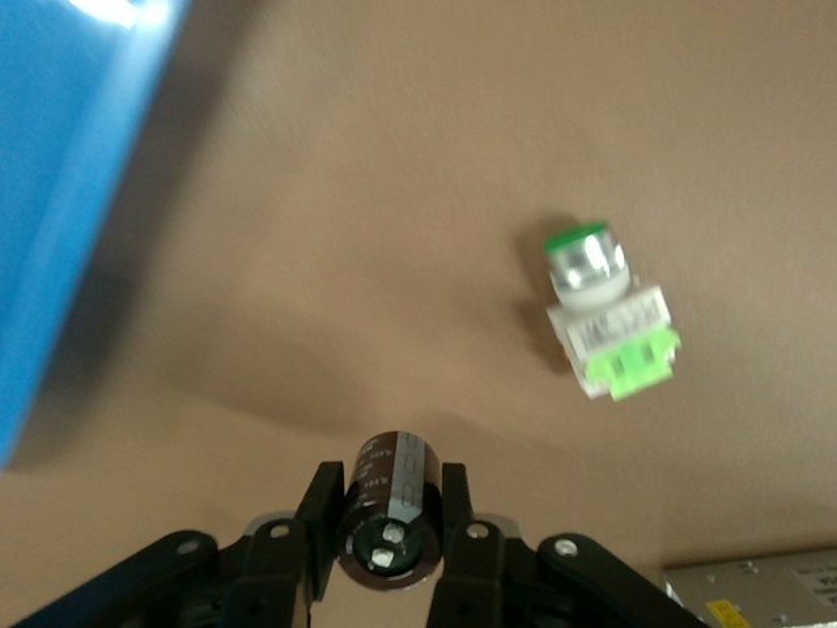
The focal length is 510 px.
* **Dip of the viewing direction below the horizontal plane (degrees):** 76°
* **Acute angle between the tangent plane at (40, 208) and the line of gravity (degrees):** 86°
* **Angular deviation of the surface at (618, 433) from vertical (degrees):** 90°
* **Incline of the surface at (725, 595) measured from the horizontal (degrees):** 89°
